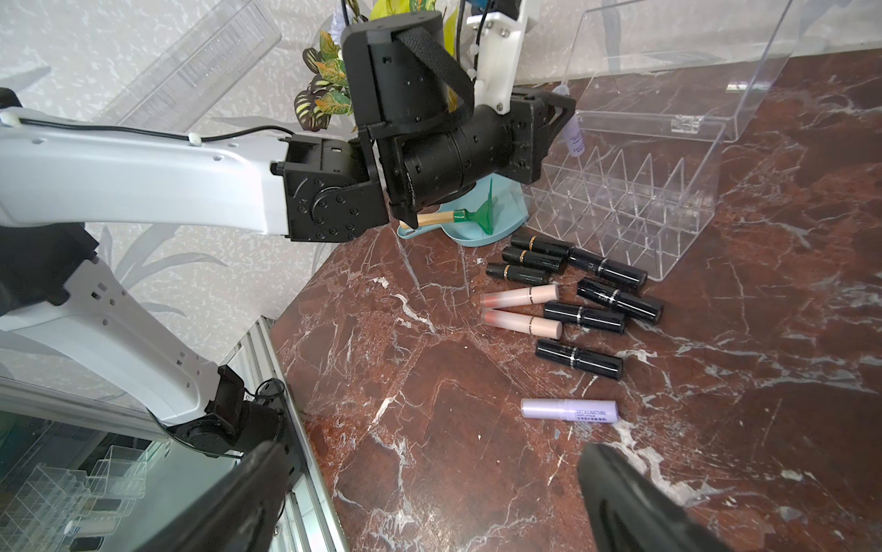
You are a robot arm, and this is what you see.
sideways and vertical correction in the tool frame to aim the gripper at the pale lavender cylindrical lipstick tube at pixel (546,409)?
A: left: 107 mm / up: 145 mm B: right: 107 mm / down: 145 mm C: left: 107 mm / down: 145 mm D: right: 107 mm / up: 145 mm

B

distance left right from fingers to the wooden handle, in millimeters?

left: 9 mm

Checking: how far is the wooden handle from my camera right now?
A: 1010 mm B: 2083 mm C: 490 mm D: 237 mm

C

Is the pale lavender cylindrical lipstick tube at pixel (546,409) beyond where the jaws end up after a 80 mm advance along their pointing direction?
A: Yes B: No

A

